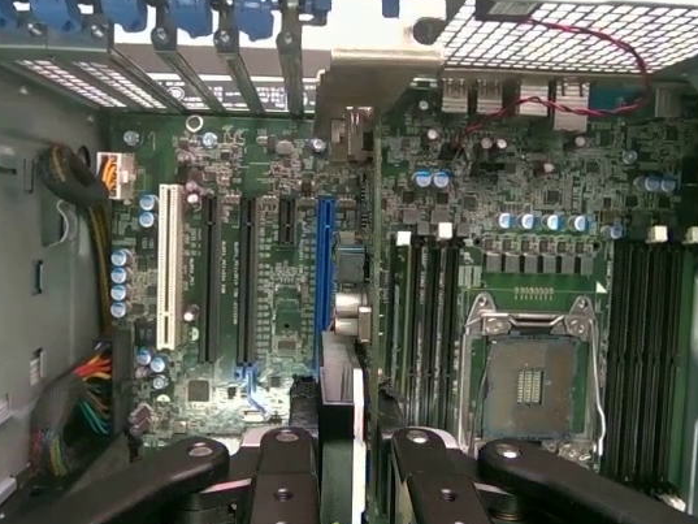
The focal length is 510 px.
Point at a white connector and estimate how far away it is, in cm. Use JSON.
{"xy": [169, 264], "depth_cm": 26.5}
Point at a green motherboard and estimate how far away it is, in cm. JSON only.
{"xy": [273, 308], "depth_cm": 27.7}
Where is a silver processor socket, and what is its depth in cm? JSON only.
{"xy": [533, 368], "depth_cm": 28.0}
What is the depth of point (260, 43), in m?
0.164
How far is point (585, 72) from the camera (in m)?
0.235
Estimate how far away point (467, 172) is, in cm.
27.6
